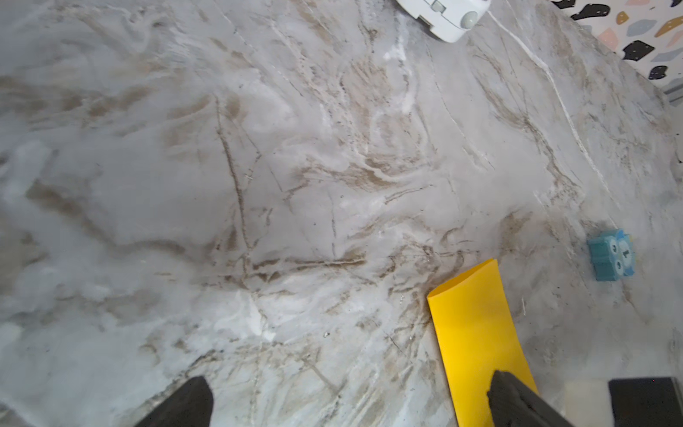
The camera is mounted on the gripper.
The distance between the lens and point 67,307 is 0.14 metres.
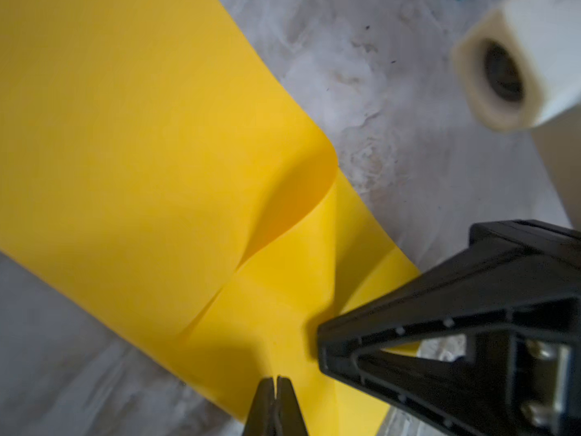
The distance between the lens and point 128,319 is 0.08 metres.
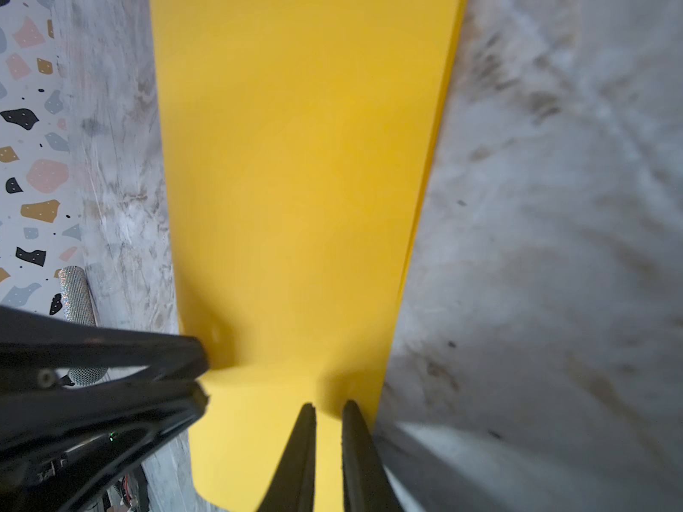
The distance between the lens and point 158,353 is 0.09 metres.
